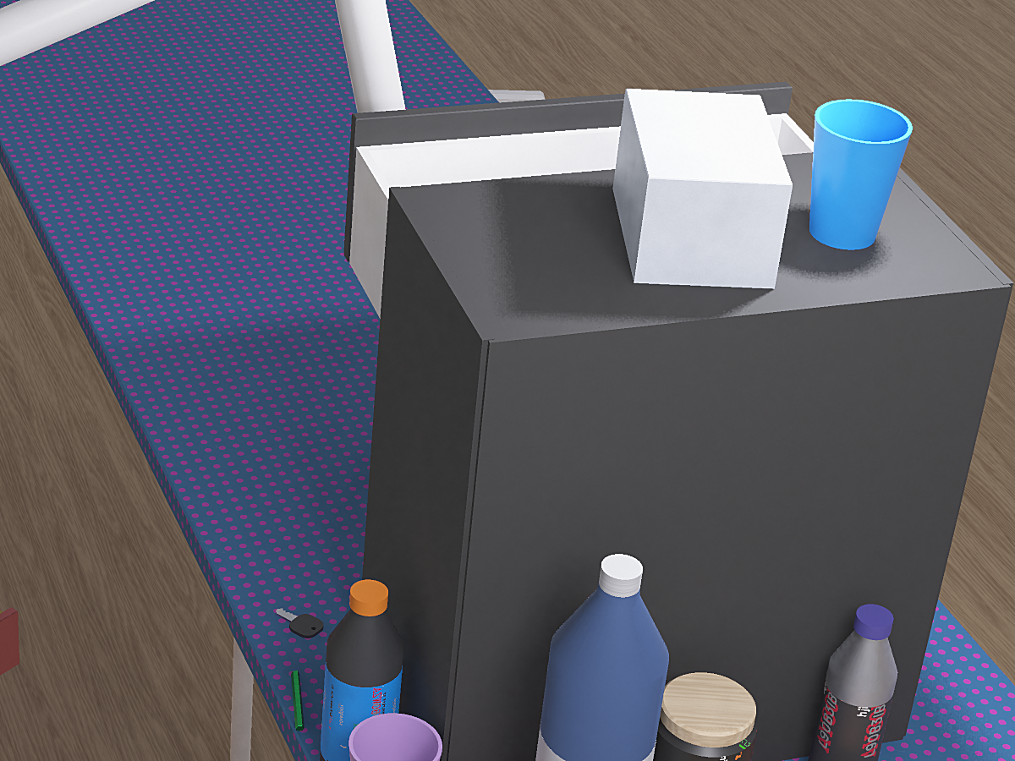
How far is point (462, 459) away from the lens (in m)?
1.72

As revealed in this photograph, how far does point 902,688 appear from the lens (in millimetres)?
1988

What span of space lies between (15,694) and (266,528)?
1.26 meters

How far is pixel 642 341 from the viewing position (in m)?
1.69

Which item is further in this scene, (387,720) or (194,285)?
(194,285)

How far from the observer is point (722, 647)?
6.193ft

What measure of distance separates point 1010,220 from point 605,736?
3309mm

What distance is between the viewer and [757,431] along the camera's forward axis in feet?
5.82

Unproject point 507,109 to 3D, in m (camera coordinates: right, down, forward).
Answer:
(0.000, -0.230, 1.984)

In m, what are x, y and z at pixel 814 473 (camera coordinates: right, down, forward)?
(0.239, 0.073, 1.817)

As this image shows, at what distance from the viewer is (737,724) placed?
5.873ft

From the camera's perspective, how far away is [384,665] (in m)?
1.85

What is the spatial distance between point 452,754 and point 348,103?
1.29 m

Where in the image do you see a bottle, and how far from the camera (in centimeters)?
(857, 692), 188.3 centimeters

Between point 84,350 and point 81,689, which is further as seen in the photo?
point 84,350

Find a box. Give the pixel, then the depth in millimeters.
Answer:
(700, 189), 1691 millimeters

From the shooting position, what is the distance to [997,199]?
16.056 ft

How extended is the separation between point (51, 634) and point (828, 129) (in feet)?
6.57

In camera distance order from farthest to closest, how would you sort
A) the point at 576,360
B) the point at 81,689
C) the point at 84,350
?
the point at 84,350 → the point at 81,689 → the point at 576,360
